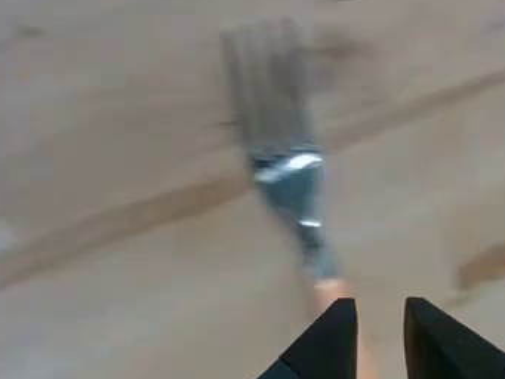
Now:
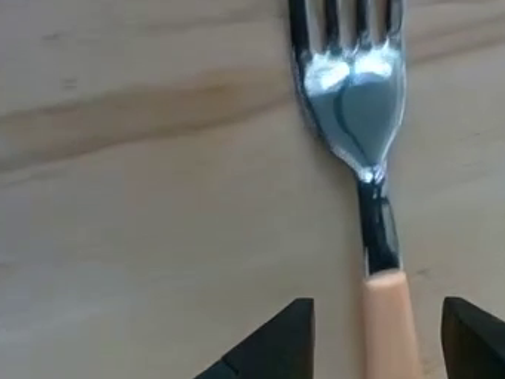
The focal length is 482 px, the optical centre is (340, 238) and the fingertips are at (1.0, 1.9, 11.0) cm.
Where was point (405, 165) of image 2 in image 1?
[331, 215]
